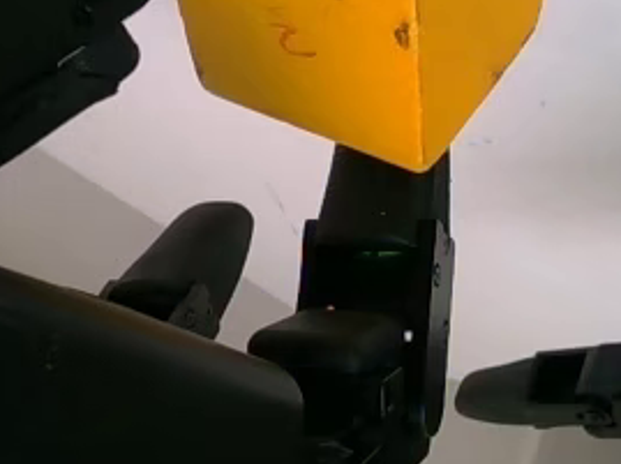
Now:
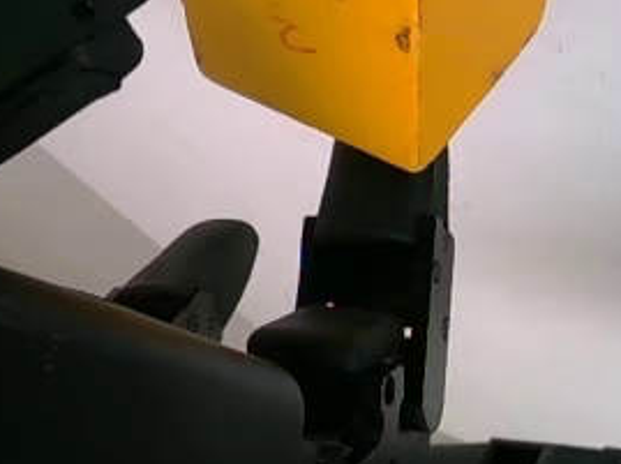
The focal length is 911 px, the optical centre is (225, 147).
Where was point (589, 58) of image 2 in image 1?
out of view
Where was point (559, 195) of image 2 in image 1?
[576, 110]
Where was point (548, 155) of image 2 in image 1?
[558, 71]
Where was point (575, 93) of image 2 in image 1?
[575, 0]
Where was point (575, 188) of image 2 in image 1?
[590, 99]
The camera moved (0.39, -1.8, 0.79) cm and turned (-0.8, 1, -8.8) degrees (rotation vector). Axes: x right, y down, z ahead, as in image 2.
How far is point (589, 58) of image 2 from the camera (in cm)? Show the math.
Match in image 1: out of view, so can't triangulate
Depth ≈ 28.1 cm
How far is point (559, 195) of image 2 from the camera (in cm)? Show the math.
Match in image 1: (576, 110)
Lens distortion: small
Without the rotation = (576, 110) rotated by (0.8, -1, 8.8) degrees = (560, 150)
Parallax in y = 150 - 195 = -45 px
Pixels from centre = 150 - 147 = 3 px
Depth = (focal length × move down - pixels from centre × move ahead) / parallax = (911 × (-1.8) - 3 × 0.79) / (-45) = (-1639.8 - 2.37) / (-45) = -1642.17 / (-45) = 36.5 cm
